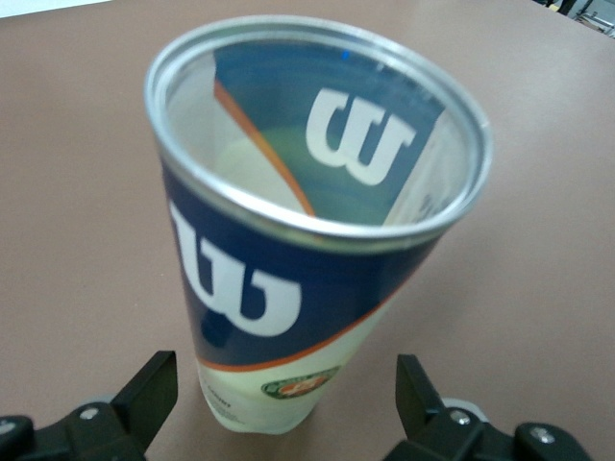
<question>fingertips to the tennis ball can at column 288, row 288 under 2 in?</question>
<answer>no</answer>
